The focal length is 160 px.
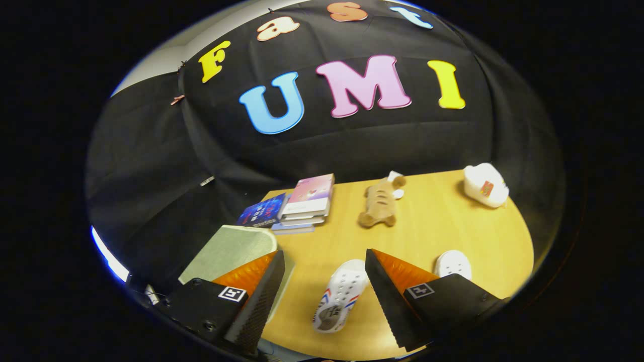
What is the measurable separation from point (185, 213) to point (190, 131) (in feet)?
2.039

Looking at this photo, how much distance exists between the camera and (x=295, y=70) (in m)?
0.553

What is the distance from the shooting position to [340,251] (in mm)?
443

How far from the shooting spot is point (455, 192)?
19.09 inches

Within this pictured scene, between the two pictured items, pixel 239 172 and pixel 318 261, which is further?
pixel 239 172

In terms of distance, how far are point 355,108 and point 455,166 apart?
0.598 metres

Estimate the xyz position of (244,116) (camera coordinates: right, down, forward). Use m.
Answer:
(-0.435, -0.433, 0.721)

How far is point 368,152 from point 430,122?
349 millimetres

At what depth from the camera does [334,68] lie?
527 millimetres

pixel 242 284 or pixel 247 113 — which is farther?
pixel 247 113

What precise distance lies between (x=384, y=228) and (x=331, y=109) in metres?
0.581

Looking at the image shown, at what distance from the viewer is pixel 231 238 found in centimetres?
36.5

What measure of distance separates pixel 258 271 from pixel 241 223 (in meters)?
0.625

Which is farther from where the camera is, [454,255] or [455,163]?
[455,163]

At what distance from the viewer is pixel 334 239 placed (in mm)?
496

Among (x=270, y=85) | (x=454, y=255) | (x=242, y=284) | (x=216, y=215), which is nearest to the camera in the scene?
(x=242, y=284)

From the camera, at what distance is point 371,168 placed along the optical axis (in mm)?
769

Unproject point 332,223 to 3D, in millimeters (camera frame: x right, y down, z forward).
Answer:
(21, 145, 569)

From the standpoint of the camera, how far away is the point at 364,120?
2.126 feet

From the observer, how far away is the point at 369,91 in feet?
1.864

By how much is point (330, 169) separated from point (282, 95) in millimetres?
481

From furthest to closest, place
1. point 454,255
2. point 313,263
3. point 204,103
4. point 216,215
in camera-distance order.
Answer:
point 216,215, point 204,103, point 313,263, point 454,255

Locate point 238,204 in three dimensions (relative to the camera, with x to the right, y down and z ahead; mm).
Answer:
(-622, 140, 1045)
